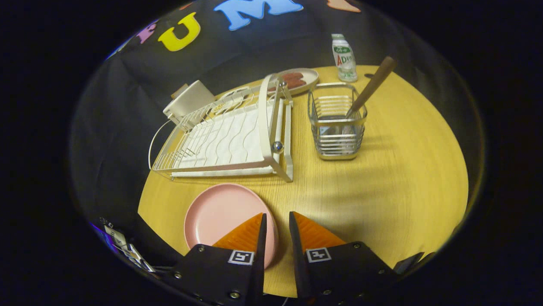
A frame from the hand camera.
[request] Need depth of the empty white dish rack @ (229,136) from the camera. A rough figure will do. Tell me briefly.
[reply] Measured from the camera, the empty white dish rack @ (229,136) is 37cm away.
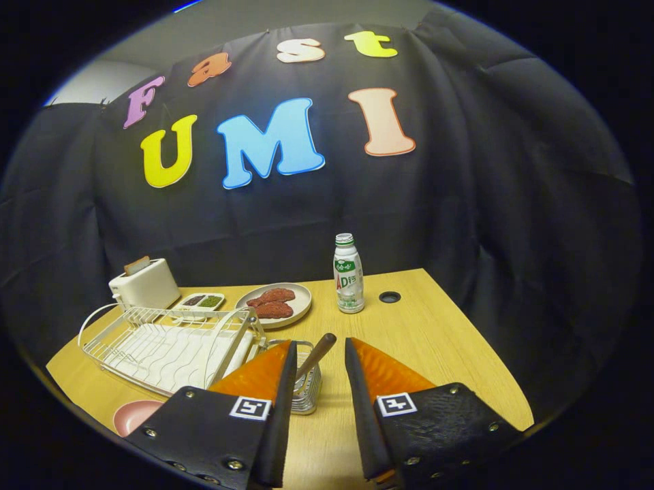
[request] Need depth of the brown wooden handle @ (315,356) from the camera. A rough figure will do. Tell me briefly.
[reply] Measured from the camera, the brown wooden handle @ (315,356) is 17cm away.
